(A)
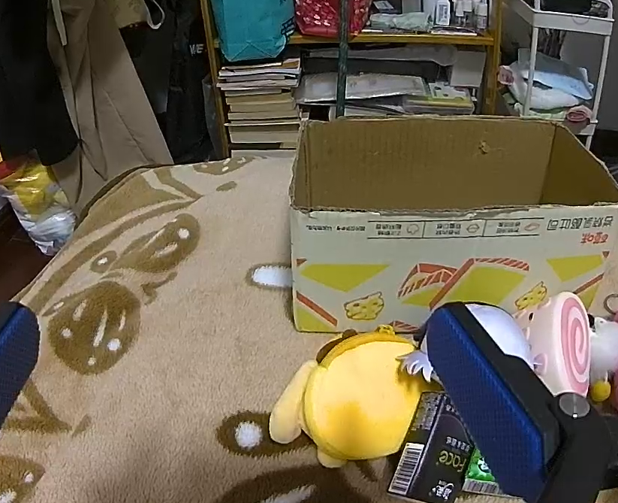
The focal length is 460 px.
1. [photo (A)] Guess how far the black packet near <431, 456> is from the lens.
It's roughly 9.3 inches from the lens.
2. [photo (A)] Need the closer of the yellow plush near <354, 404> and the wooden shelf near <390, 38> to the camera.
The yellow plush is in front.
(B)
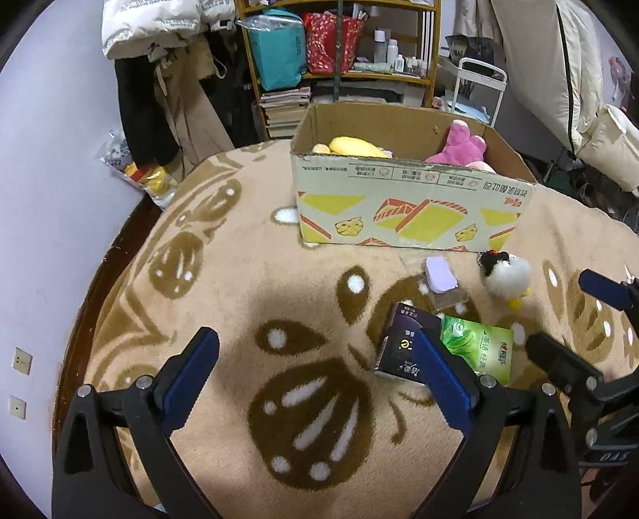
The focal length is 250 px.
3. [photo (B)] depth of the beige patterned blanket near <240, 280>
Its depth is about 9.9 inches.
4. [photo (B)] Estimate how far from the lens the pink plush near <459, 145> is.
Roughly 9.6 inches from the viewpoint.
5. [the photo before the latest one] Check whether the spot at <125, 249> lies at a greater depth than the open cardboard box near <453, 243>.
yep
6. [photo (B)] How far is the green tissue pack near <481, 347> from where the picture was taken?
The camera is 6.4 inches from the green tissue pack near <481, 347>.
